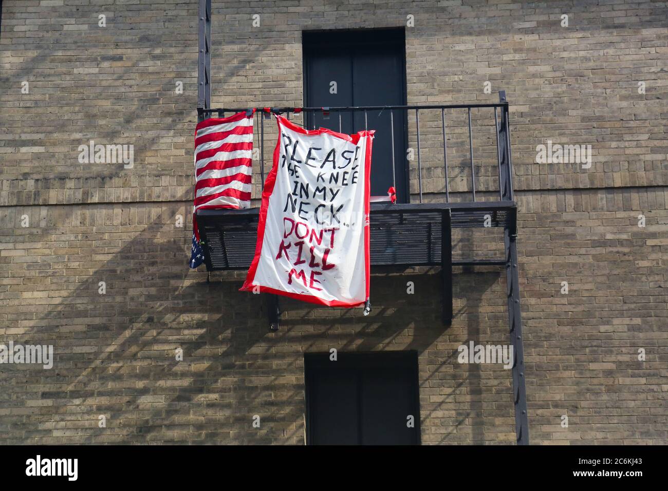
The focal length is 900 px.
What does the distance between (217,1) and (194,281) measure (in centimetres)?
355

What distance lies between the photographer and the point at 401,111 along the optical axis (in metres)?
11.0

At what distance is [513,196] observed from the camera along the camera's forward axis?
9.94 m

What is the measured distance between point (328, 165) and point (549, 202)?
9.39 feet

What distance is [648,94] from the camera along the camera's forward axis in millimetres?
10688

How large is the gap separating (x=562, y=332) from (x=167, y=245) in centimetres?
458

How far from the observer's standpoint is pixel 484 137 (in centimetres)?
1062

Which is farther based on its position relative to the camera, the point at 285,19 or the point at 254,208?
the point at 285,19

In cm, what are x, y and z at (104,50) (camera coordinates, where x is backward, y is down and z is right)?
(-1109, -239, -282)

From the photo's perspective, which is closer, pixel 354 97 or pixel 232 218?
pixel 232 218

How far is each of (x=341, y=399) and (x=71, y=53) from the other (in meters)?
5.35

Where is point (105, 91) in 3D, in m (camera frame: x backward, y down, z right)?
(-10.95, -1.87, -2.77)

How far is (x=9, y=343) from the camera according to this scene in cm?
1017

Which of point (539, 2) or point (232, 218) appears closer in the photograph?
point (232, 218)

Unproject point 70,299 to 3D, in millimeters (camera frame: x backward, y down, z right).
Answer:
(-10305, 612, -3001)

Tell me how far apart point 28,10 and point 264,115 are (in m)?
3.54

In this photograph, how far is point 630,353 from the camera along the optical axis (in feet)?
32.6

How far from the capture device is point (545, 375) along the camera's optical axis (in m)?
9.88

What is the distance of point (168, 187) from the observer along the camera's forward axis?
34.9 ft

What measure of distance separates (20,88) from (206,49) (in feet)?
8.68

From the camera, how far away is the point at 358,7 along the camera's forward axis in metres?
11.2
